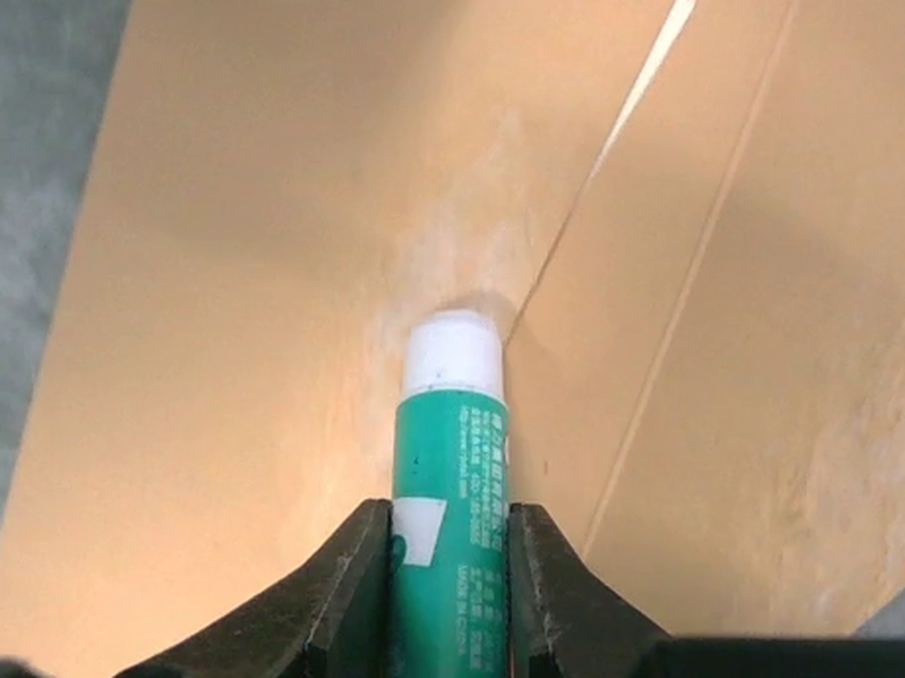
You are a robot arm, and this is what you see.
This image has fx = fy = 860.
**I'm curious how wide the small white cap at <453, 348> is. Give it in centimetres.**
1.7

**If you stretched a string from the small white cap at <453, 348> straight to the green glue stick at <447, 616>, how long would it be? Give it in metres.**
0.044

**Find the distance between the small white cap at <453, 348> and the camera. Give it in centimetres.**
14.3

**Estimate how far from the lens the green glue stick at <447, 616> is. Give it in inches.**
4.9

